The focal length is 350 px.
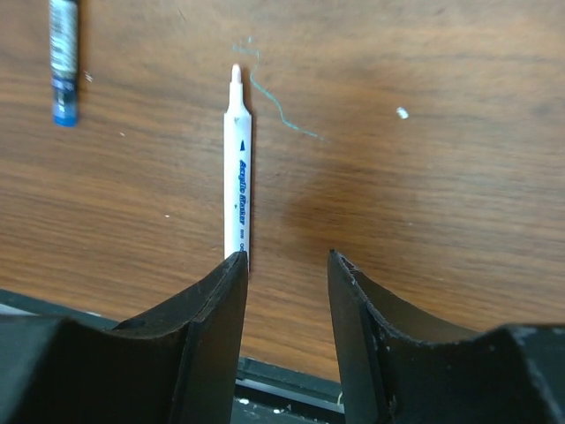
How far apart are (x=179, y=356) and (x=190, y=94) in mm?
135

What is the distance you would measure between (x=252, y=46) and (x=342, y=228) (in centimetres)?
9.3

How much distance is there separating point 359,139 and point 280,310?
0.106 metres

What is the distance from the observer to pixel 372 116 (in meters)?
0.149

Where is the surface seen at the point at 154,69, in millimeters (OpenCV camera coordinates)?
(-63, -69, 161)

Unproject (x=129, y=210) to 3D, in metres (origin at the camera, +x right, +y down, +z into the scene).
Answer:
(-0.091, -0.004, 0.196)

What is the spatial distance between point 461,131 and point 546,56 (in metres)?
0.037

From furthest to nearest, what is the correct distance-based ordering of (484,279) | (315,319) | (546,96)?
(315,319)
(484,279)
(546,96)

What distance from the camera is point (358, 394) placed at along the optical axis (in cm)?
8.4

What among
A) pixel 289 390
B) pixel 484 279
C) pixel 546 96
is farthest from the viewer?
pixel 289 390

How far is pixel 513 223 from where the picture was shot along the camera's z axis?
0.153 meters

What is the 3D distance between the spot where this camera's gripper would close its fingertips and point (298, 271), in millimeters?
40

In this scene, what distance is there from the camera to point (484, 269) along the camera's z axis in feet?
0.540

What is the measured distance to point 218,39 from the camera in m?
0.150

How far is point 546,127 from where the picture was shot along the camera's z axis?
13.6cm

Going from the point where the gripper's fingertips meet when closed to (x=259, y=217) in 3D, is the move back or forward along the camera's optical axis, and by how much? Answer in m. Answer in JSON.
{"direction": "forward", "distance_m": 0.031}

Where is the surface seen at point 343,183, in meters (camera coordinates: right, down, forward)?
(0.025, -0.016, 0.163)

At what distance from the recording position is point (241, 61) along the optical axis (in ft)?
0.497

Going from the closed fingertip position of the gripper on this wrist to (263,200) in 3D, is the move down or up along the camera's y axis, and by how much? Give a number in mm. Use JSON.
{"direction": "up", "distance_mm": 26}

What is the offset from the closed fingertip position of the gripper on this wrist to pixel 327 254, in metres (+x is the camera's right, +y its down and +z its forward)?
(0.021, 0.001, 0.030)

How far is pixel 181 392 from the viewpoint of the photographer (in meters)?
0.061

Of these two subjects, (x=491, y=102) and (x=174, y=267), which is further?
(x=174, y=267)

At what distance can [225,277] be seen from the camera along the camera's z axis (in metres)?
0.109

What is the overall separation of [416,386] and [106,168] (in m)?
0.188

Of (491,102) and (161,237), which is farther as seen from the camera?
(161,237)

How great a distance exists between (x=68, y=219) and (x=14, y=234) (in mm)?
49

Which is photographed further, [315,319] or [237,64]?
[315,319]
